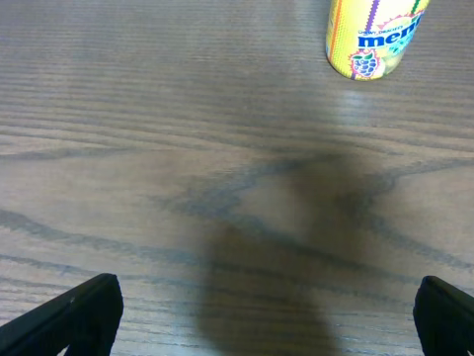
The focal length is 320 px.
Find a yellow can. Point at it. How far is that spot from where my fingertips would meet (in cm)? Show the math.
Where the fingertips would meet: pixel (261, 291), depth ≈ 9.5 cm
Yellow can: pixel (373, 25), depth ≈ 18.6 cm
Forward = object depth - fingertip depth = 18.6 - 9.5 = 9.1 cm
Right of the fingertips ≈ 6.4 cm
Down from the fingertips ≈ -12.3 cm
Total distance = √(forward² + right² + down²) = √(9.1² + 6.4² + (-12.3)²) = 16.6 cm
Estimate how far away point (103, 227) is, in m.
0.206
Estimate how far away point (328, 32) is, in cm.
22.3
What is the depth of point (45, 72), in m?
0.252
